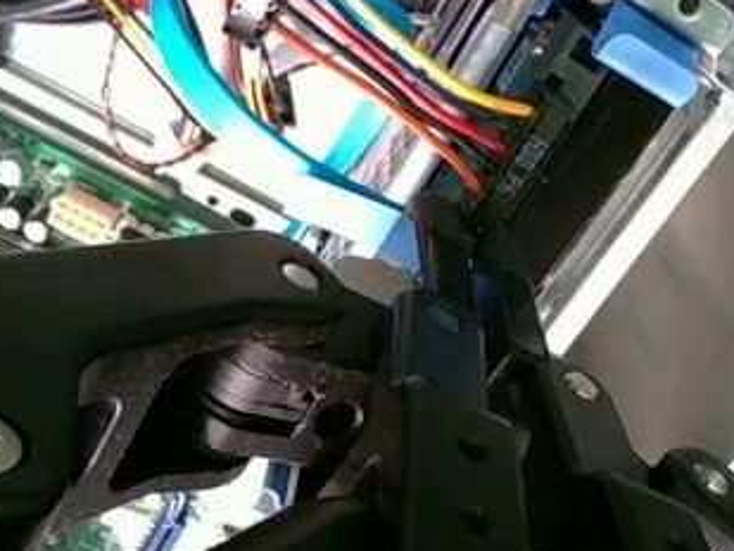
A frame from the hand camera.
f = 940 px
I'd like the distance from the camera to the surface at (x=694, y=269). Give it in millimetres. 271
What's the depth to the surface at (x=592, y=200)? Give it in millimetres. 165
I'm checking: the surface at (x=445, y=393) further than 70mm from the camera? yes
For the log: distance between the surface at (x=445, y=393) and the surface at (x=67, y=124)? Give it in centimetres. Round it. 25
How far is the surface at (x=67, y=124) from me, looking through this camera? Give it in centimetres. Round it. 31
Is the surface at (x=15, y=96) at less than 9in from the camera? no
